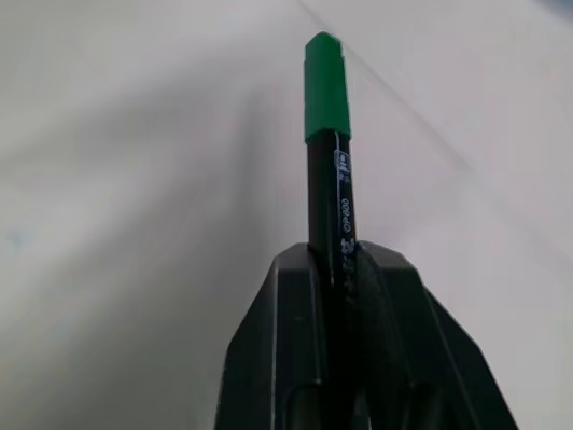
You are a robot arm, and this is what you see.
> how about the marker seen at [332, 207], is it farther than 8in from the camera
no
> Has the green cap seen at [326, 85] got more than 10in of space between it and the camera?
no
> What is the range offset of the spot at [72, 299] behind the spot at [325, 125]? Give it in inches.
about 2.1in
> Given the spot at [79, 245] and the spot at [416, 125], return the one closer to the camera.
the spot at [79, 245]
